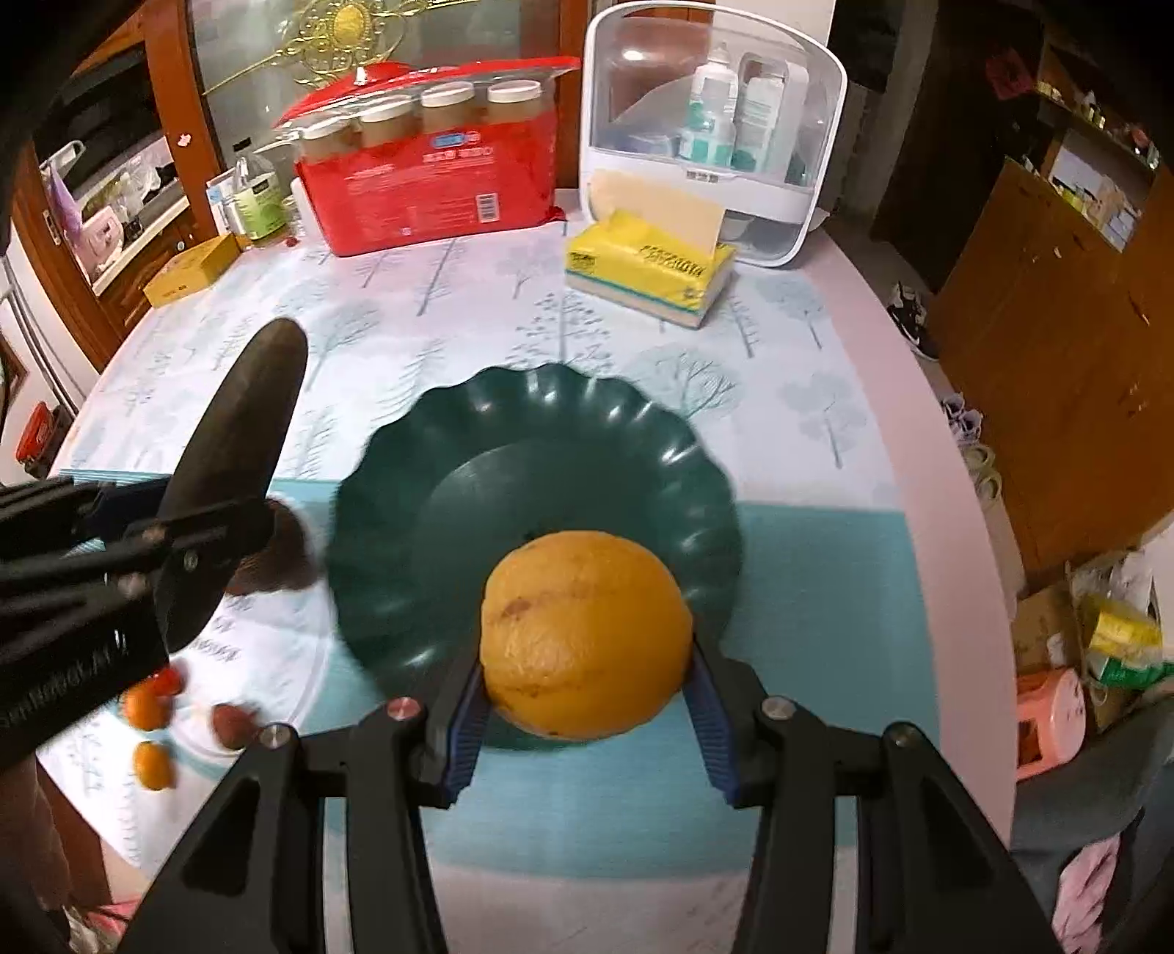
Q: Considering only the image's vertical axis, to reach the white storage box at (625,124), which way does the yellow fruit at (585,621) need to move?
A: Up
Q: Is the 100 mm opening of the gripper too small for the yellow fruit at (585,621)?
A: Nope
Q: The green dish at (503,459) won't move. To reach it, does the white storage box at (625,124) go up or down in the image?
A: Down
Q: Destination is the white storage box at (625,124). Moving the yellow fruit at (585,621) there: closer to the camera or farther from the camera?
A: Farther
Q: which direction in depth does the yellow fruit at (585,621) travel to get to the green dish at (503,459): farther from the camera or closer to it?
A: Farther
